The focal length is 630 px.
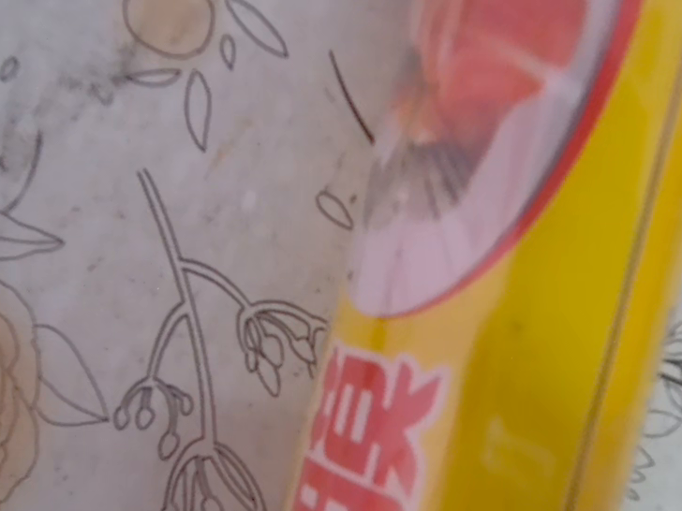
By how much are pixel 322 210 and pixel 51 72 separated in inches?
1.66

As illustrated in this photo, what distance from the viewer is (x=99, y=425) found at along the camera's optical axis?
9.2cm

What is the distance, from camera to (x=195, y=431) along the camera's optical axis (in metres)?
0.093

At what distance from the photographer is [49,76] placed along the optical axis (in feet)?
0.313

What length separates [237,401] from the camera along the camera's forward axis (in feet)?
0.307

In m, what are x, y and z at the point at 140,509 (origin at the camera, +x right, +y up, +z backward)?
(-0.030, -0.036, -0.091)

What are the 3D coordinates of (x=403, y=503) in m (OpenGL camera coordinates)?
(0.006, -0.024, -0.061)

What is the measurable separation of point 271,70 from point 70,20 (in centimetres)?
2.9

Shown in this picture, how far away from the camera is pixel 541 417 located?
0.198 feet

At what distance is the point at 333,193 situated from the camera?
0.320 ft

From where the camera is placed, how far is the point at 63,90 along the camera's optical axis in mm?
95

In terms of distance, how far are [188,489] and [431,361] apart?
0.162 feet

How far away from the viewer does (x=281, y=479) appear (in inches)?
3.67

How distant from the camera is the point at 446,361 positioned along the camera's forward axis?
0.061 m

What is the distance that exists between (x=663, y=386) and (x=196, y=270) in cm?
7.8

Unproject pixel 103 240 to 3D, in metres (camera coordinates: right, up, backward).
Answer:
(-0.034, 0.001, -0.094)

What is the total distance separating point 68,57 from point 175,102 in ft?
0.051

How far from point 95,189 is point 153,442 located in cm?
3.6
